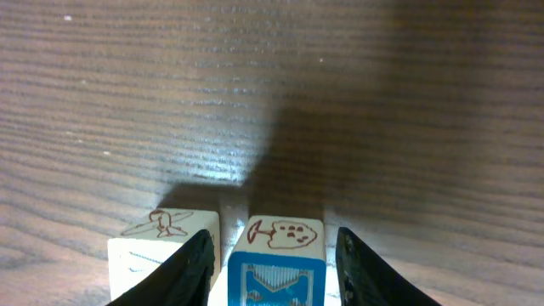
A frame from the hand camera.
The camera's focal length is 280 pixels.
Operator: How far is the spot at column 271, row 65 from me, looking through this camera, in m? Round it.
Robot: Close to 0.11 m.
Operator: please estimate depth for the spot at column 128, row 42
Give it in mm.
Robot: 113 mm or so.
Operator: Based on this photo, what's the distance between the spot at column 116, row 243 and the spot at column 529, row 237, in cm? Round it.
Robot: 15 cm
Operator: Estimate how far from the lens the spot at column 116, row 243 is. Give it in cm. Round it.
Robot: I'd say 9 cm.
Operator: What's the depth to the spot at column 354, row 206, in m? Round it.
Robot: It's about 0.11 m away.
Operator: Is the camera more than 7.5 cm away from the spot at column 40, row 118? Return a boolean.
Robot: true
